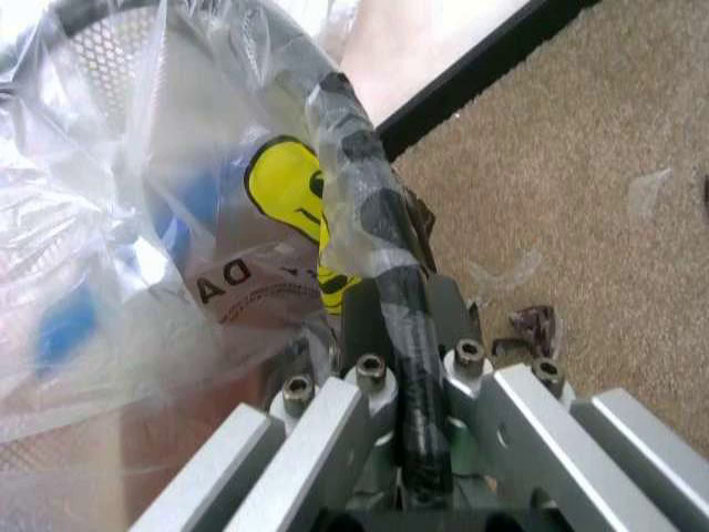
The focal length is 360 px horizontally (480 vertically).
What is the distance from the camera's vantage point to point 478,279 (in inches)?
15.29

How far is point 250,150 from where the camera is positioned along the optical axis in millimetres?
138

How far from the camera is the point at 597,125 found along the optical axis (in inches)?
14.15

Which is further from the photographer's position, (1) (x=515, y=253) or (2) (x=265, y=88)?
(1) (x=515, y=253)

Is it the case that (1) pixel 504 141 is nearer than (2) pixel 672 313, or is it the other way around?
(2) pixel 672 313

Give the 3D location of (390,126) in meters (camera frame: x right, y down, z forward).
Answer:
(0.051, -0.134, 0.453)

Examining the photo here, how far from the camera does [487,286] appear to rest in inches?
14.96

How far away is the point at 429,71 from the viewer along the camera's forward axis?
0.413 metres

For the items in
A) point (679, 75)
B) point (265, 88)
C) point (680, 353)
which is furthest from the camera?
point (679, 75)

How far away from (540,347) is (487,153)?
0.179m

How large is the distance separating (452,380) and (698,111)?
1.265 ft

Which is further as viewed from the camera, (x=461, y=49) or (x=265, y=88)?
(x=461, y=49)

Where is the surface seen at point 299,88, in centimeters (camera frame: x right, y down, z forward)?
(-1.6, -4.3, 11.4)

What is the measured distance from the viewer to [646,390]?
0.942ft

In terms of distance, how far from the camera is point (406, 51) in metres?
0.390

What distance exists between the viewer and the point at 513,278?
36.8cm

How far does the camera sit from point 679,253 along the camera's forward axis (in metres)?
0.298

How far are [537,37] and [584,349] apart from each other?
26.4 centimetres

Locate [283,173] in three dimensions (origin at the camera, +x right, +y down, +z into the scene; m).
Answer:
(-0.026, -0.028, 0.139)

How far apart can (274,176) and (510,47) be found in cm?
37.6

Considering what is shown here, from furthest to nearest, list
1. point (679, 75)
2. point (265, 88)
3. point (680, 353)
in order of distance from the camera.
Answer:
point (679, 75) → point (680, 353) → point (265, 88)

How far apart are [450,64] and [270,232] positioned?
1.117 ft

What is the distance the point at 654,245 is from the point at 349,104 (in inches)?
13.14
